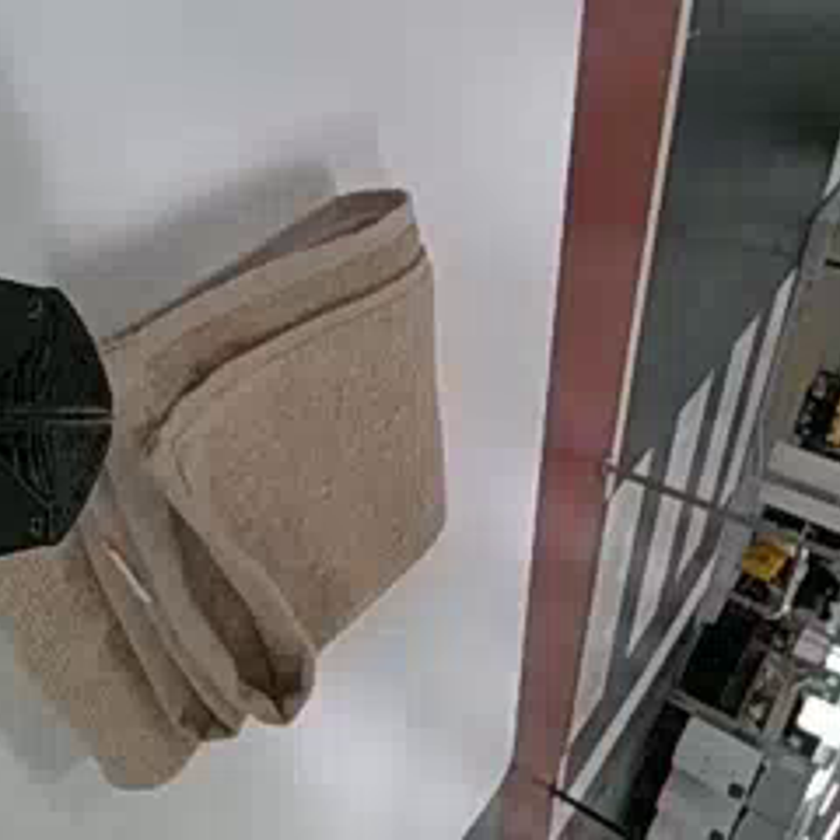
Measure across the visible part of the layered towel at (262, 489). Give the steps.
Actual size ≈ 19.7 cm
Edges: (18, 643), (433, 383)
Size in pixels = sqrt((433 - 18)^2 + (643 - 383)^2) = 490 px
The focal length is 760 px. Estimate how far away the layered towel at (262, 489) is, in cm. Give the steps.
Distance from the camera = focal length * actual size / size in pixels = 760 * 19.7 / 490 = 30.6 cm
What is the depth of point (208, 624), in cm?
29.5
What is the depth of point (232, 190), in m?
0.283
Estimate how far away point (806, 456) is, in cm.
683.6
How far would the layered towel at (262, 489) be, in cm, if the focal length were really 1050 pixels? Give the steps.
Distance from the camera = focal length * actual size / size in pixels = 1050 * 19.7 / 490 = 42.2 cm
